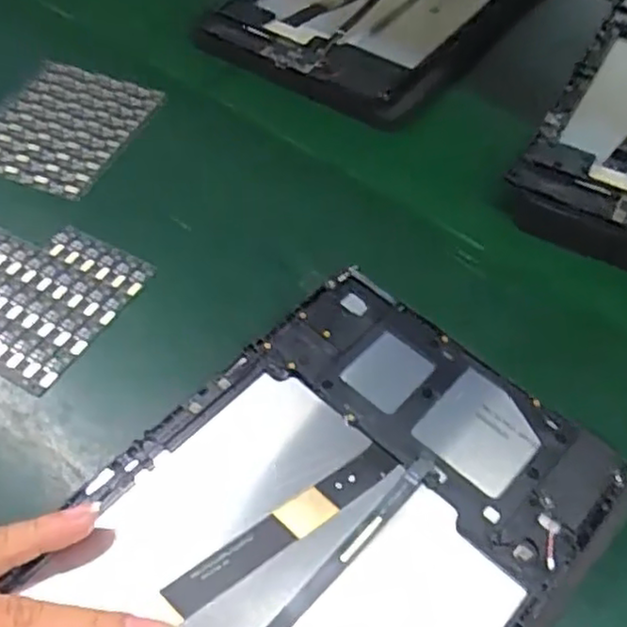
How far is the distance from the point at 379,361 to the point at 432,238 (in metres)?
0.093

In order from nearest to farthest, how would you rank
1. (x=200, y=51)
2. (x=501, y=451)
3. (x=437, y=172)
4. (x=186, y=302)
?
(x=501, y=451) < (x=186, y=302) < (x=437, y=172) < (x=200, y=51)

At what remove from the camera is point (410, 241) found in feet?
1.133

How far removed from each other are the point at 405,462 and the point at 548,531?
0.187ft

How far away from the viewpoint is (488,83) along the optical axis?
475 millimetres

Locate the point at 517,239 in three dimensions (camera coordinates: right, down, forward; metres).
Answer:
(0.107, -0.039, 0.355)

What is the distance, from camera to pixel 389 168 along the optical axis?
37.8cm

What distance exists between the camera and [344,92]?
0.421 meters

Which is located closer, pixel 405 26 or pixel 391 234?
pixel 391 234

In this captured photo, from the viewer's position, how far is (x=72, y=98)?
1.388 ft

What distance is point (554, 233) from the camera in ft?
1.151

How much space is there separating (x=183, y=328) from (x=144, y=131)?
141 millimetres

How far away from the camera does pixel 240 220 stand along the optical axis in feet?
1.187

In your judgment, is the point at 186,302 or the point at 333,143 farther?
the point at 333,143

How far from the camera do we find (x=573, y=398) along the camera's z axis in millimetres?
309

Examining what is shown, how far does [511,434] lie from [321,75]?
0.864ft

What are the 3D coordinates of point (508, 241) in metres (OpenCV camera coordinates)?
(0.103, -0.038, 0.355)

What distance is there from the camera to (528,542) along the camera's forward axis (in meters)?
0.237

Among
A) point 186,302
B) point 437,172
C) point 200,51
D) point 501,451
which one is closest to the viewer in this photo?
point 501,451

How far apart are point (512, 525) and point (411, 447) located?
0.153 feet

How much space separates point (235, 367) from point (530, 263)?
0.541 ft

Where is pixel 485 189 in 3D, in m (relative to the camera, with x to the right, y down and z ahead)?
(0.094, -0.068, 0.372)

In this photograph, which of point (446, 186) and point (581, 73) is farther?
point (581, 73)
